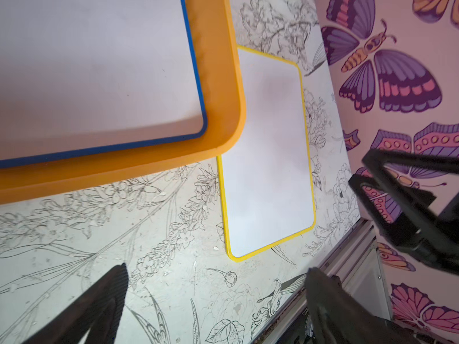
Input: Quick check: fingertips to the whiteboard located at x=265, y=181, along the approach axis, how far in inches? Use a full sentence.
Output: Along where the gripper points, the separation between its tips and the whiteboard located at x=265, y=181 is 8.3 inches.
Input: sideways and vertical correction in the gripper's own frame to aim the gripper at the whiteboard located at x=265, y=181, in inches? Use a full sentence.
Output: In the gripper frame, pointing the fingers straight at the whiteboard located at x=265, y=181 calls for a shift of 3.1 inches to the right and 2.8 inches down.
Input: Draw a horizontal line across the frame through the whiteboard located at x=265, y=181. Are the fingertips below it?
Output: Yes.
